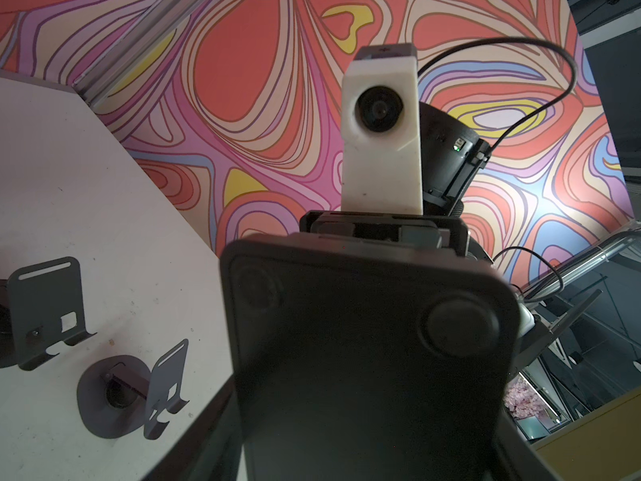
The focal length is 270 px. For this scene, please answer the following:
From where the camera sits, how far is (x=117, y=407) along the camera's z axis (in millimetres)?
313

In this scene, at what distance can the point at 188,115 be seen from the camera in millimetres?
620

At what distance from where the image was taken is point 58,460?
0.254 metres

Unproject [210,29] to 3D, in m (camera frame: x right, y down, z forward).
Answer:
(-0.231, -0.418, 0.574)

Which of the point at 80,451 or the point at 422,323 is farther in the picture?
the point at 80,451

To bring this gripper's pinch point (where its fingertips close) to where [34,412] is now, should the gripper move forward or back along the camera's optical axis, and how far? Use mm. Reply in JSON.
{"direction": "forward", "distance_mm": 162}

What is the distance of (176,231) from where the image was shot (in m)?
0.575

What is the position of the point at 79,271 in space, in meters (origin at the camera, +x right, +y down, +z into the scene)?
(-0.245, 0.030, 0.286)

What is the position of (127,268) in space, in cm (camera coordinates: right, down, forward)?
(-29.1, 4.0, 42.3)

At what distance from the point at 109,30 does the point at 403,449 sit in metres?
0.755

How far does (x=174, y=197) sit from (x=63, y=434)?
501mm

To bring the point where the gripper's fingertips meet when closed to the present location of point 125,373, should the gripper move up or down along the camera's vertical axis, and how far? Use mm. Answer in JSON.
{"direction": "down", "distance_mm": 94}

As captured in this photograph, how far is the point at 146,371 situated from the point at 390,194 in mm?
384

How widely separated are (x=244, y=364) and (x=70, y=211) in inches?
18.24

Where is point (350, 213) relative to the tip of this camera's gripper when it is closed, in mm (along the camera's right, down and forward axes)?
(14, -65, 69)

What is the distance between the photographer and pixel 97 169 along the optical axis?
48.3 centimetres

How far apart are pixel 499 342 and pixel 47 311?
1.176ft

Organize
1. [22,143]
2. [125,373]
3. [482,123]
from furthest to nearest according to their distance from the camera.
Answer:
[482,123] → [22,143] → [125,373]

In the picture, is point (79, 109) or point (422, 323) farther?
point (79, 109)

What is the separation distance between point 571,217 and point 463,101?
0.421 meters

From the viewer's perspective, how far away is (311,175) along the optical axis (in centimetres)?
64.8

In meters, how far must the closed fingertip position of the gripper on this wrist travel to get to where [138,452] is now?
0.338

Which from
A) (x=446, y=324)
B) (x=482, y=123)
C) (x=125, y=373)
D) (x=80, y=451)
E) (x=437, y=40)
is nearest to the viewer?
(x=446, y=324)

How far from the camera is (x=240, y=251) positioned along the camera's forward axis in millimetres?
73

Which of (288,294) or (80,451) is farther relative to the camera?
(80,451)

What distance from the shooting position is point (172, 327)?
432mm

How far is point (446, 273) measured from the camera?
2.32 inches
